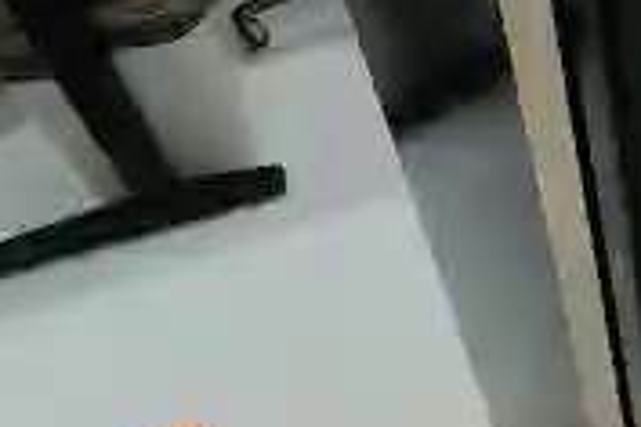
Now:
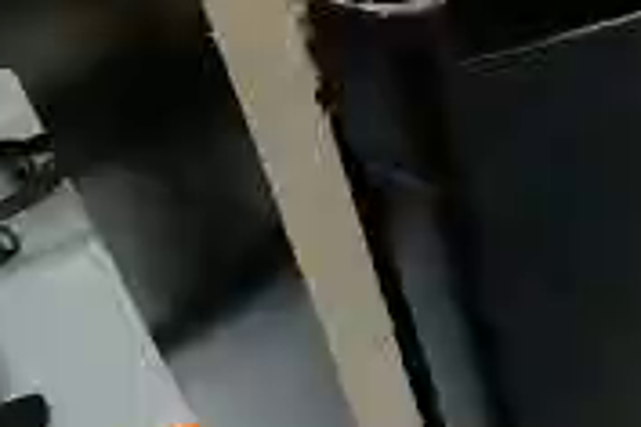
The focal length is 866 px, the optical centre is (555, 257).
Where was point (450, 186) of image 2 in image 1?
out of view
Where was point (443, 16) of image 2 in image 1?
out of view
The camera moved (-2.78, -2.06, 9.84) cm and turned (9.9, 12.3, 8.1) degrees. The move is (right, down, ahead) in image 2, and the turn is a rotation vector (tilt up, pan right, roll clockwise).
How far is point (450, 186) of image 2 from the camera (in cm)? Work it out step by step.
Same point in image 1: out of view, so can't triangulate
Depth ≈ 16.5 cm
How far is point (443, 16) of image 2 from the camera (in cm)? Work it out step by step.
Same point in image 1: out of view, so can't triangulate
Depth ≈ 15.1 cm
